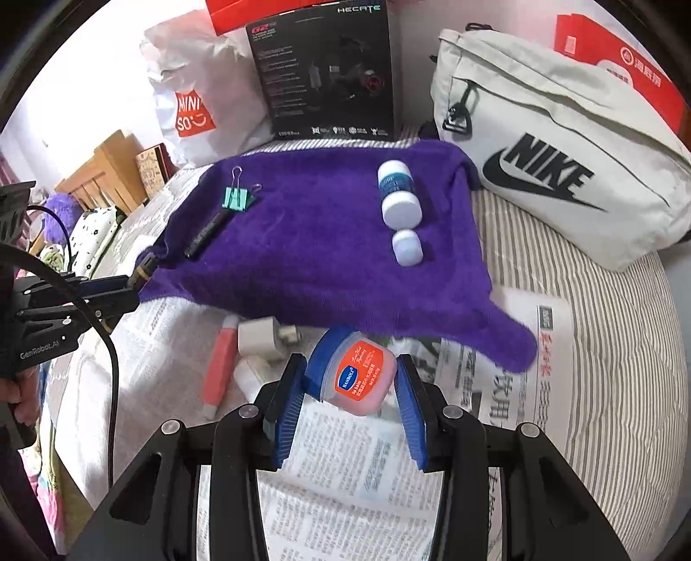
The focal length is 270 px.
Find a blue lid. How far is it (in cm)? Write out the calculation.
Pixel: (327, 345)
Edge pixels: (307, 393), (341, 325)
Apparent size = √((341 − 307)² + (393 − 325)²) = 76 px
True size ≈ 3.3 cm
Depth = focal length × true size ÷ apparent size = 270 × 3.3 ÷ 76 = 11.7 cm
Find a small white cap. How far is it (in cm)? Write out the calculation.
Pixel: (406, 242)
Edge pixels: (402, 230), (411, 266)
Apparent size = √((411 − 402)² + (266 − 230)²) = 37 px
True size ≈ 3.1 cm
Depth = focal length × true size ÷ apparent size = 270 × 3.1 ÷ 37 = 22.6 cm
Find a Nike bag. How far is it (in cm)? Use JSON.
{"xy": [519, 131], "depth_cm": 18.8}
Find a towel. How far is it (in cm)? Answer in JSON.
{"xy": [308, 256], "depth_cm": 24.0}
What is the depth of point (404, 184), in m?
0.229
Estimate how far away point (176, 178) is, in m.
0.408
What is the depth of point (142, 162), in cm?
59.0
